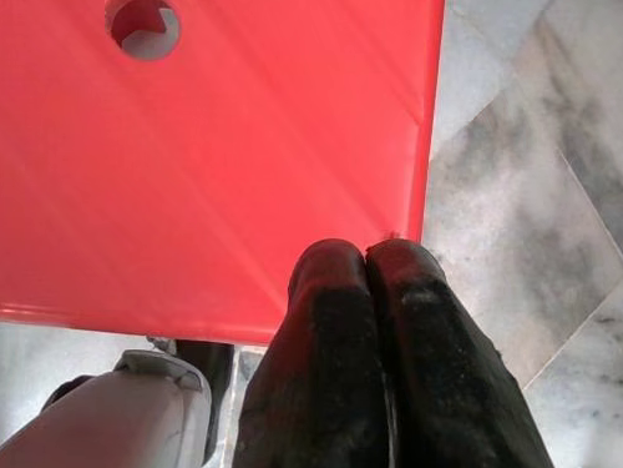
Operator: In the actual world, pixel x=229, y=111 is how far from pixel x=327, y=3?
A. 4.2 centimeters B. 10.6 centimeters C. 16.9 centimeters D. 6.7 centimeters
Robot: D
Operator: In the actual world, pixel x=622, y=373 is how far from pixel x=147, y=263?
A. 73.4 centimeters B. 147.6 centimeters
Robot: A
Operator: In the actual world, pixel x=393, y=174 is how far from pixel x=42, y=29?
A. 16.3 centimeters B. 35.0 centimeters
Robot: A
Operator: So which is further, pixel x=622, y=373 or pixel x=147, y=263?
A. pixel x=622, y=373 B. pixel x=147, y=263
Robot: A
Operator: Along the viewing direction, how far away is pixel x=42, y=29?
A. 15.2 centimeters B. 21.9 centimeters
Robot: B
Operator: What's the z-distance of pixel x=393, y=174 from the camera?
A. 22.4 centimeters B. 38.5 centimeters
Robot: A
